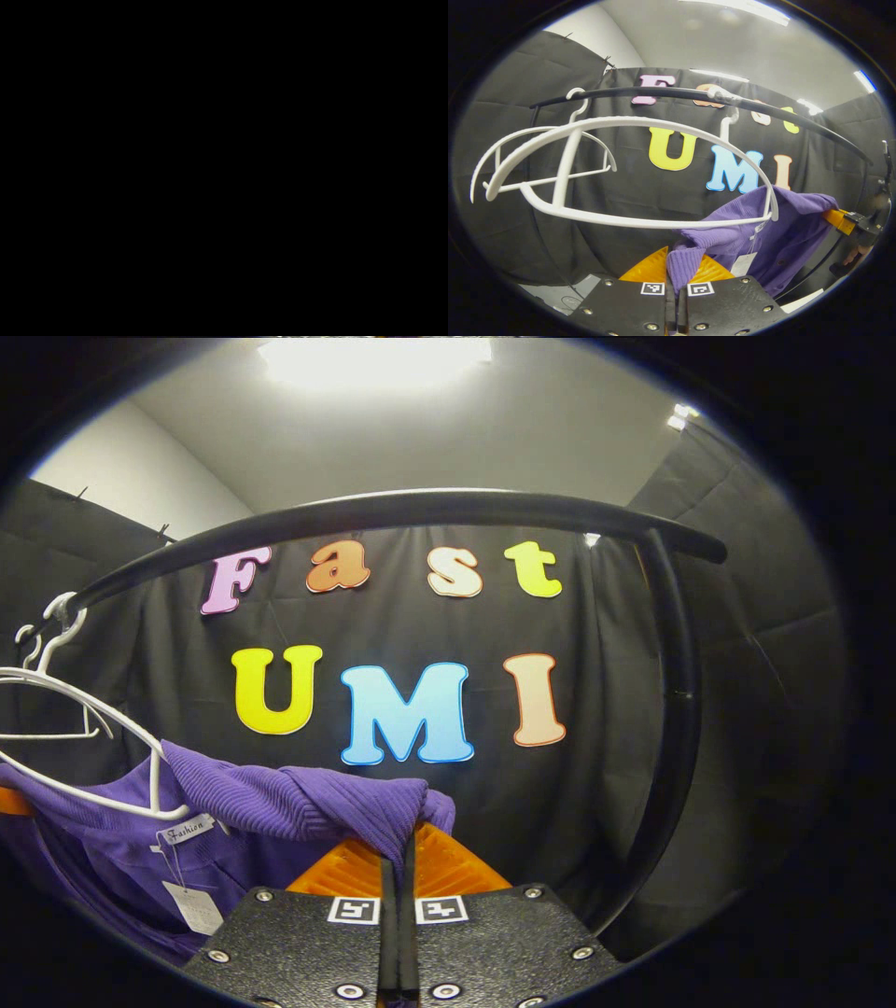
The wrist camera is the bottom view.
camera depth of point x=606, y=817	67.6 cm
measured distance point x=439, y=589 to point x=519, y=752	63.6 cm
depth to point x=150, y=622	72.7 cm
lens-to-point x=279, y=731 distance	80.7 cm
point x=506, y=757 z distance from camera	85.7 cm
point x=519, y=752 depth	86.4 cm
